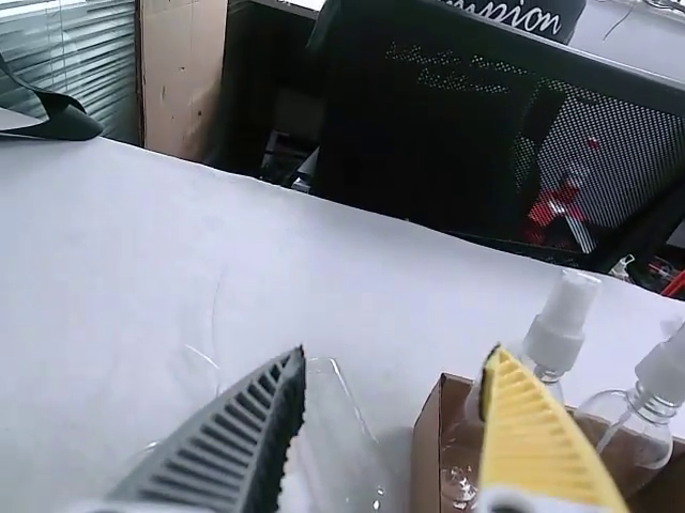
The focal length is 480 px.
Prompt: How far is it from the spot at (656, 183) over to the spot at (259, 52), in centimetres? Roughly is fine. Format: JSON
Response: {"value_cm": 169}

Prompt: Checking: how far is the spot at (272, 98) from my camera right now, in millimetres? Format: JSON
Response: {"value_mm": 2107}

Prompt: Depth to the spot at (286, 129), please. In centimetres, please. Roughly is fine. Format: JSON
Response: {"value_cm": 217}

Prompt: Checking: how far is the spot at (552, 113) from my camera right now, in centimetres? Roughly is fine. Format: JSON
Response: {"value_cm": 67}

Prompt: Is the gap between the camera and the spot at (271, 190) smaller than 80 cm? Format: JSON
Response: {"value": true}

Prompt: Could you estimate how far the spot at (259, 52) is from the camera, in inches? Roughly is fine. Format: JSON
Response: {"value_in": 79}

